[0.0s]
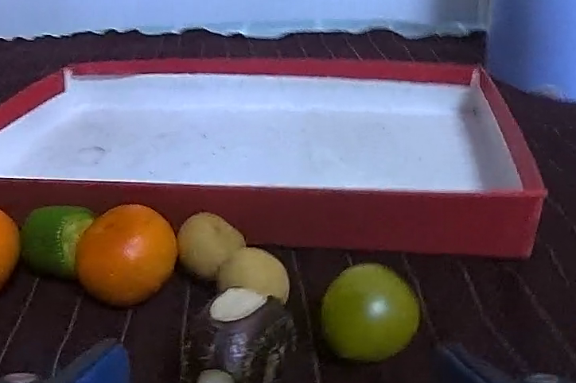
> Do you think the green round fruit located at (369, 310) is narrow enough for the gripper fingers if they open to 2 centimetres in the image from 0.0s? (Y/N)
N
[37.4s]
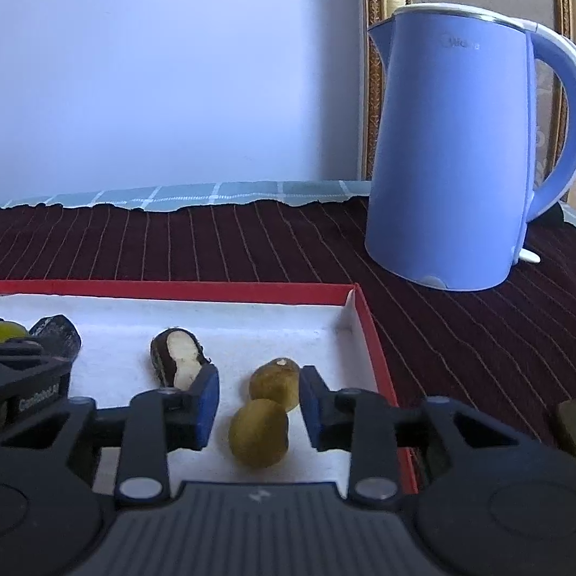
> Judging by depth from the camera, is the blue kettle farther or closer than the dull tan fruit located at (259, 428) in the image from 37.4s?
farther
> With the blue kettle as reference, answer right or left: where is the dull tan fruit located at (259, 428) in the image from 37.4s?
left
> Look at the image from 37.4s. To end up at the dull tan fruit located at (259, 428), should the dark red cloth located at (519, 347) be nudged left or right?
left
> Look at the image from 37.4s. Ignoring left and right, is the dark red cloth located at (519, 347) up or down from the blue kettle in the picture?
down
